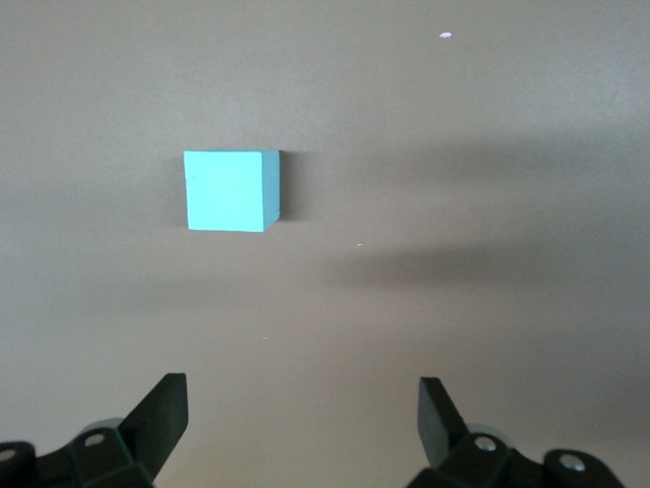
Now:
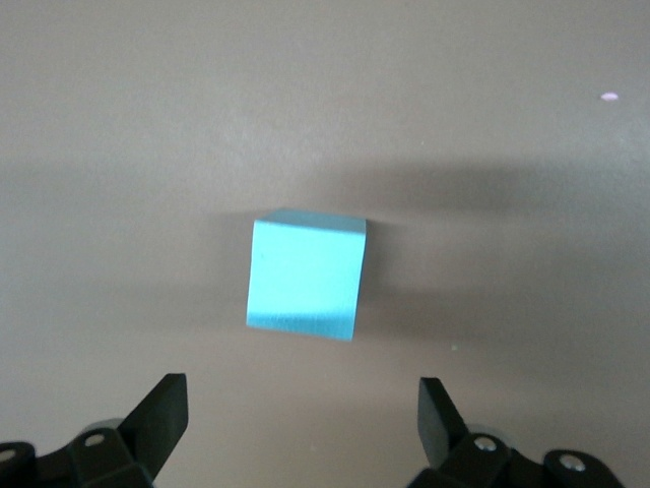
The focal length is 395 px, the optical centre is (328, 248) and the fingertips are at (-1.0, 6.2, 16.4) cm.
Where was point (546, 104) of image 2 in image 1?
[400, 45]
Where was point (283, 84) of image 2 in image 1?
[205, 52]
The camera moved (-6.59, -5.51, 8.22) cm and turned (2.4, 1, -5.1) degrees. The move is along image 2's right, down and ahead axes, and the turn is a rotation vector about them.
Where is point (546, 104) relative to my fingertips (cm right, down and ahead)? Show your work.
Same point in image 1: (400, 45)
Lens distortion: small
Corrected for the turn = (400, 45) rotated by (-2.4, -1, 5.1) degrees = (408, 73)
Parallax in x = 408 - 546 = -138 px
Pixels from centre = 408 - 328 = 80 px
Depth = (focal length · move right - pixels from centre · move ahead) / parallax = (395 · (-6.59) - 80 · 8.22) / (-138) = (-2603.05 - 657.6) / (-138) = -3260.65 / (-138) = 23.6 cm
Right of the camera ≈ 13.2 cm
Down from the camera ≈ -8.7 cm
From the fingertips = (right, down, depth) - fingertips = (13.2, -8.7, 23.6) - (-1.0, 6.2, 16.4) = (14.2, -14.9, 7.2) cm
Between the fingers? no
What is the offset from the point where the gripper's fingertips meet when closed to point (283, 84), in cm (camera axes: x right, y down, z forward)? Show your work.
Same point in image 1: (205, 52)
Lens distortion: small
Corrected for the turn = (205, 52) rotated by (-2.4, -1, 5.1) degrees = (217, 61)
Parallax in x = 217 - 283 = -66 px
Pixels from centre = 217 - 328 = -111 px
Depth = (focal length · move right - pixels from centre · move ahead) / parallax = (395 · (-6.59) - (-111) · 8.22) / (-66) = (-2603.05 - (-912.42)) / (-66) = -1690.63 / (-66) = 25.6 cm
Right of the camera = (x - centre x) · depth / focal length = (283 - 328) · 25.6 / 395 = -2.9 cm
Down from the camera = (y - centre y) · depth / focal length = (84 - 248) · 25.6 / 395 = -10.6 cm
From the fingertips = (right, down, depth) - fingertips = (-2.9, -10.6, 25.6) - (-1.0, 6.2, 16.4) = (-1.9, -16.8, 9.2) cm
Between the fingers? no
